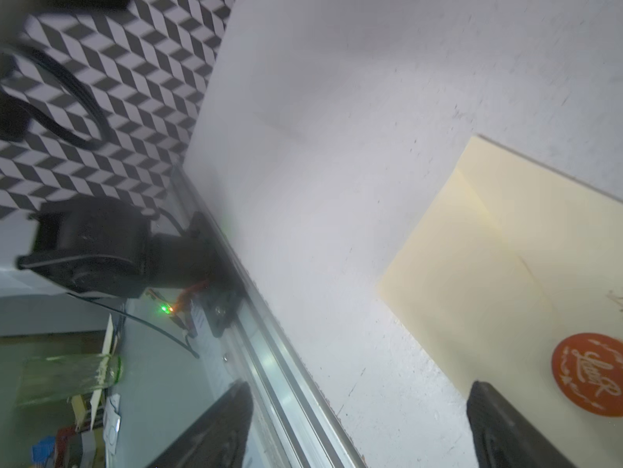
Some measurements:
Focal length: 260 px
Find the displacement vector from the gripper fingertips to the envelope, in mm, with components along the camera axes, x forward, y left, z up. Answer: (30, -88, 42)
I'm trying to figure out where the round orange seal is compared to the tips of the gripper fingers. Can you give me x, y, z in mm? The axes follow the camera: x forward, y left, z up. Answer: (9, -103, 1)
